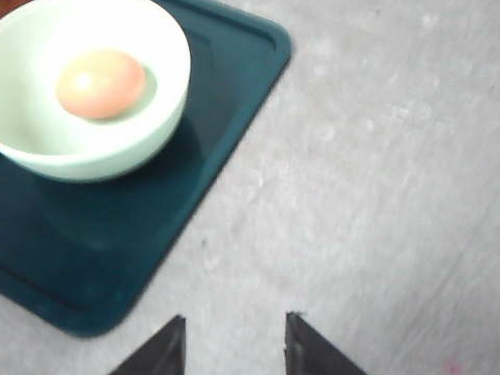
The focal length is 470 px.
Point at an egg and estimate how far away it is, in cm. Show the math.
Position in the image: (101, 84)
Opposite edges: (60, 104), (140, 64)
Span in the image = √((140 − 60)² + (104 − 64)²) = 89 px
True span ≈ 5.8 cm
Distance = focal length × true span ÷ span in the image = 470 × 5.8 ÷ 89 = 30.6 cm
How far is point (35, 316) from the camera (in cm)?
27.7
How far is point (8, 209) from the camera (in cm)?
30.5
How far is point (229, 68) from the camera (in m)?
0.354
